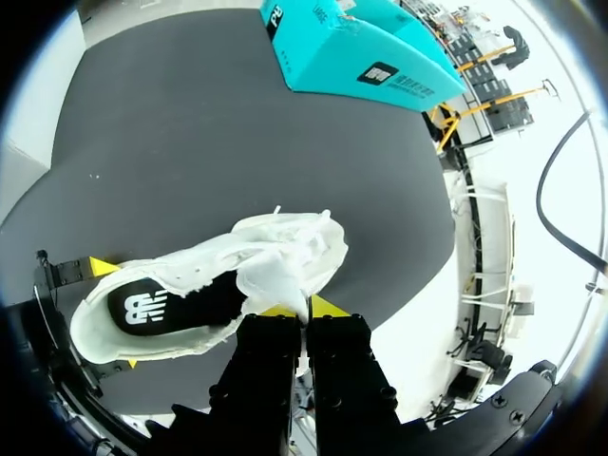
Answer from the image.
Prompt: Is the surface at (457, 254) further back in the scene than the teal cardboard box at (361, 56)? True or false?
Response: True

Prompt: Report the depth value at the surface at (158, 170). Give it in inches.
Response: Roughly 7.1 inches

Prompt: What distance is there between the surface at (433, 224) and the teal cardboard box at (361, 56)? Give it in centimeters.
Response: Roughly 36.7 centimeters

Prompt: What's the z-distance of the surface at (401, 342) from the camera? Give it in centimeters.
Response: Roughly 142.6 centimeters

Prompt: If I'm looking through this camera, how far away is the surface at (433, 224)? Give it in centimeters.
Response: Roughly 38.7 centimeters

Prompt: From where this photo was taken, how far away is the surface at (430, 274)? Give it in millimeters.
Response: Roughly 376 millimeters

